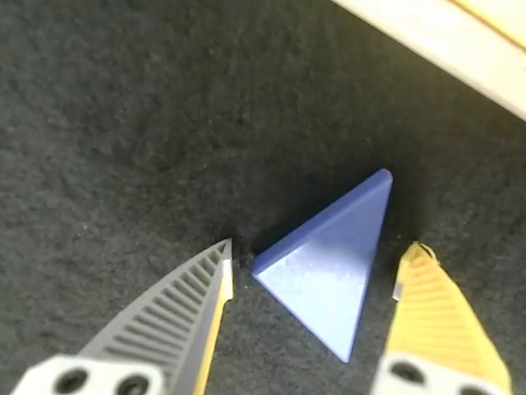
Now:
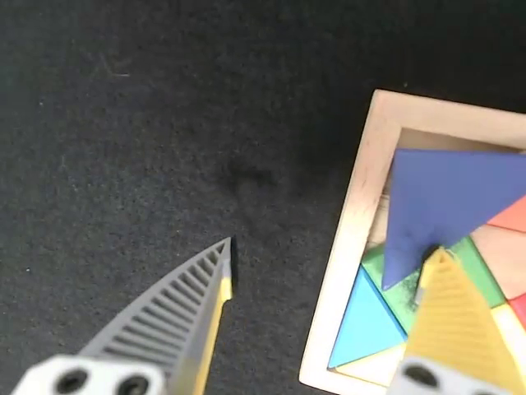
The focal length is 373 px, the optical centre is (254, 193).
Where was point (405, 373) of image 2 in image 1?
on the gripper
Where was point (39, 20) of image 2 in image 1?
out of view
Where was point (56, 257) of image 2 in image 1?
out of view
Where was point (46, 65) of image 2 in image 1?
out of view
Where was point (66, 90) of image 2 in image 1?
out of view
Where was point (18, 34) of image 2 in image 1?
out of view
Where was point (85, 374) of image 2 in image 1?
on the gripper
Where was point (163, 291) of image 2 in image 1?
on the gripper
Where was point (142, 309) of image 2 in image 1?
on the gripper
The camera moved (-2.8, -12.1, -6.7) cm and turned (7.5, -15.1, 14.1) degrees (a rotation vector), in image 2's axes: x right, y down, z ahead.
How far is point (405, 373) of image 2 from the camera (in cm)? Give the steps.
Match in image 1: it moves with the camera, so can't triangulate
Depth by eye ~ 7.3 cm
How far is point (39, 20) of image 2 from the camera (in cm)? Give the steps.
Match in image 1: out of view, so can't triangulate
Depth by eye ~ 12.4 cm
